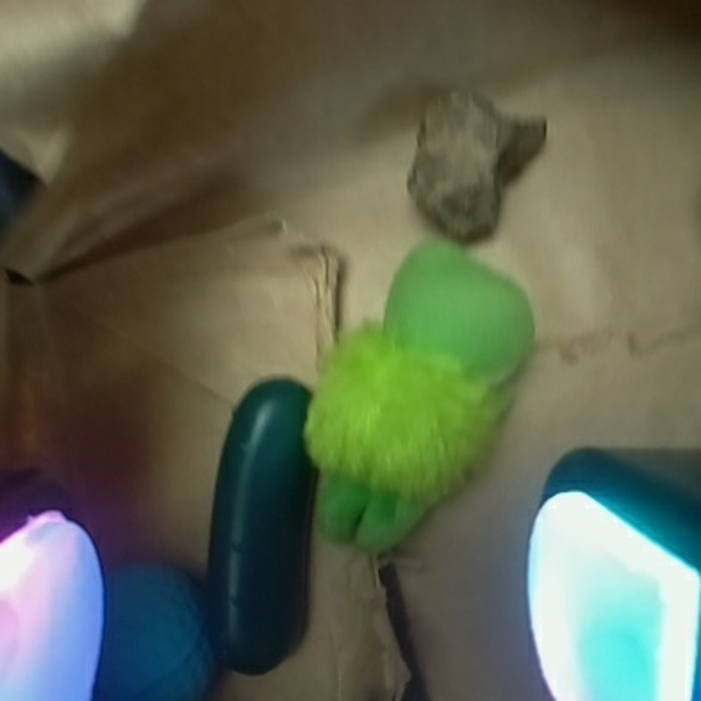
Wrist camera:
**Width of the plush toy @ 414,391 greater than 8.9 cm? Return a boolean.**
false

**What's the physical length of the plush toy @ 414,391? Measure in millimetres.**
I'd guess 76 mm.

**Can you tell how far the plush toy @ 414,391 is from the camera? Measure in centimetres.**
13.4 cm or so.

